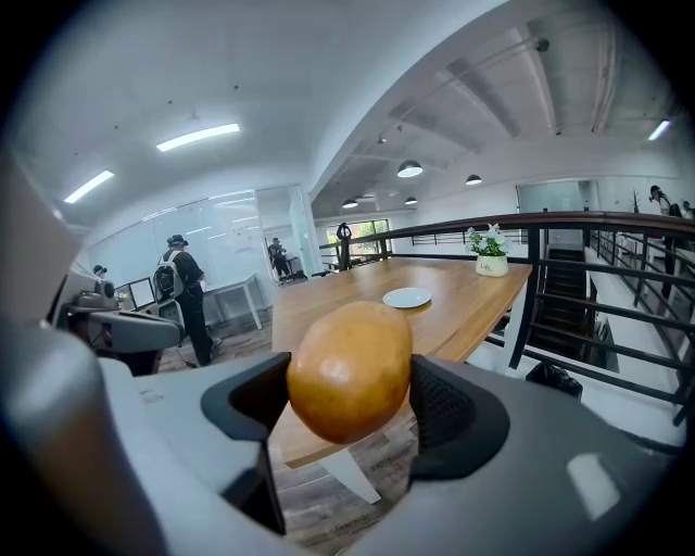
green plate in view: no
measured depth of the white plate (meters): 0.50
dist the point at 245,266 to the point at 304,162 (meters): 2.47
